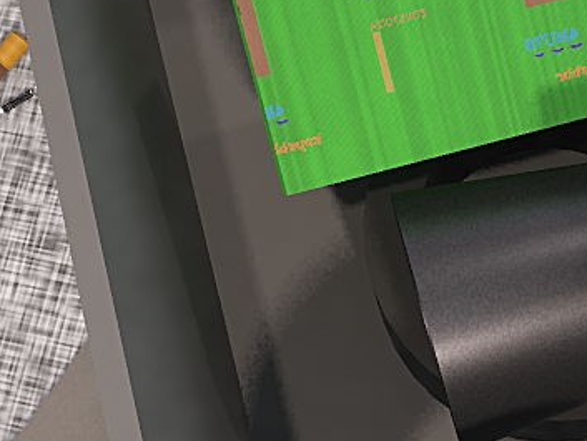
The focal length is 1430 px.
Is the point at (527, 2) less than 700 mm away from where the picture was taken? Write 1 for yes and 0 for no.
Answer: 1
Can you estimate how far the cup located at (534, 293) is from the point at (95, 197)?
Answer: Around 102 mm
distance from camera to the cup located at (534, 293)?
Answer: Around 318 mm
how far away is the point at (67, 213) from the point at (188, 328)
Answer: Around 89 mm
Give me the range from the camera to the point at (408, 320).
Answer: Around 383 mm
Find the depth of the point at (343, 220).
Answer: Around 443 mm
